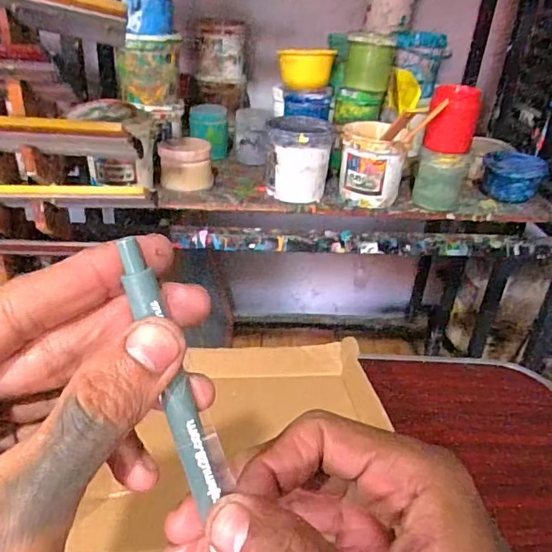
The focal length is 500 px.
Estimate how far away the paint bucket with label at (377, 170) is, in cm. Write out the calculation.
Opposite edges: (373, 121), (373, 208)
Actual size ≈ 15.8 cm
Size in the image = 208 − 121 = 87 px
Depth = focal length × actual size ÷ size in the image = 500 × 15.8 ÷ 87 = 90.8 cm
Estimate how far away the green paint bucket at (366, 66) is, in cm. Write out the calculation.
Opposite edges: (369, 33), (369, 92)
Actual size ≈ 11.4 cm
Size in the image = 92 − 33 = 59 px
Depth = focal length × actual size ÷ size in the image = 500 × 11.4 ÷ 59 = 96.6 cm
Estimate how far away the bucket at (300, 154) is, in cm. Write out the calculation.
Opposite edges: (300, 116), (300, 204)
Actual size ≈ 15.7 cm
Size in the image = 204 − 116 = 88 px
Depth = focal length × actual size ÷ size in the image = 500 × 15.7 ÷ 88 = 89.2 cm
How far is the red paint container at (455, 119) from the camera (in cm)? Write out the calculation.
Opposite edges: (459, 84), (446, 154)
Actual size ≈ 11.8 cm
Size in the image = √((459 − 446)² + (154 − 84)²) = 71 px
Depth = focal length × actual size ÷ size in the image = 500 × 11.8 ÷ 71 = 83.1 cm
